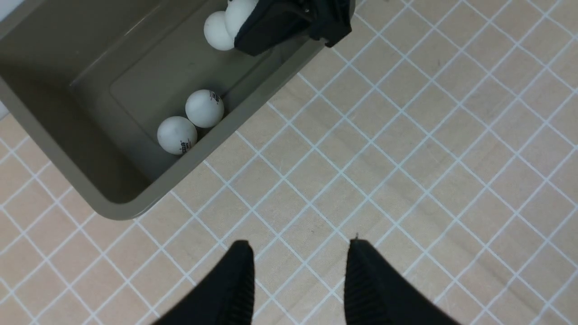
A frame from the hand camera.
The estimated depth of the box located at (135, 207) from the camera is 35.0cm.
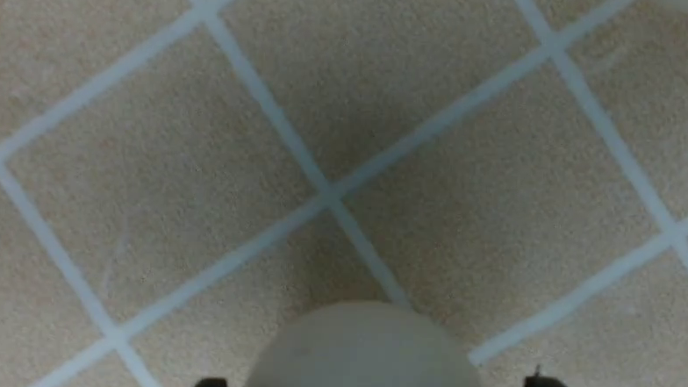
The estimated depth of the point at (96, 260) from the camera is 14.7cm.
